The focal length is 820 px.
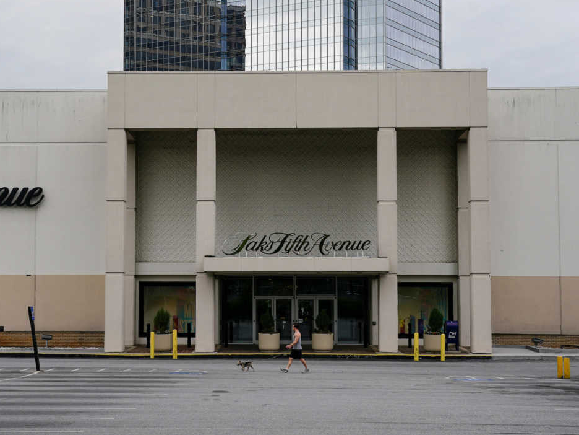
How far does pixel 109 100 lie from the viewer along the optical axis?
33666 mm

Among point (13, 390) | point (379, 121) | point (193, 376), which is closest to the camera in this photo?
point (13, 390)

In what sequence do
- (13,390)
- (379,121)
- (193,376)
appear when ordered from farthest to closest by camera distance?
1. (379,121)
2. (193,376)
3. (13,390)

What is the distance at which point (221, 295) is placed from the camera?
124 ft

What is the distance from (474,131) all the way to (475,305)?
710cm

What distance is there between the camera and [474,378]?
25581 millimetres

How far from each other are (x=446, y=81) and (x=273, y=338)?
42.0ft

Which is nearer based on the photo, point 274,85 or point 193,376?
point 193,376

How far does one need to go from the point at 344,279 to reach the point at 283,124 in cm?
827

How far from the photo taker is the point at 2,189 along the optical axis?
3610 cm

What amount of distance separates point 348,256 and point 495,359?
775 cm

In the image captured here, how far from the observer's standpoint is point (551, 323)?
120ft

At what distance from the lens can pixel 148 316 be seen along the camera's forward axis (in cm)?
3741

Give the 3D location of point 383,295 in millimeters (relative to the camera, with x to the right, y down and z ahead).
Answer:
(3799, 3151, 33682)

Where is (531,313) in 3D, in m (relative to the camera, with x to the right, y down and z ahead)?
(10.55, 4.20, 36.58)

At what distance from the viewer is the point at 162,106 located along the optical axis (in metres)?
33.9

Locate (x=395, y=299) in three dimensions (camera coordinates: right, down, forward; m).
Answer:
(4.29, 3.32, 33.62)

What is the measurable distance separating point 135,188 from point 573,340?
20317 millimetres

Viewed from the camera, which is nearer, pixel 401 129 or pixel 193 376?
pixel 193 376

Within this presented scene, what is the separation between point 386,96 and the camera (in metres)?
34.0

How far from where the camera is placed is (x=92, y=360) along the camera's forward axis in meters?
31.9

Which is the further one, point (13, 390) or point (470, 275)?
point (470, 275)

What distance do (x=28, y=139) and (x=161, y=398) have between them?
67.4ft
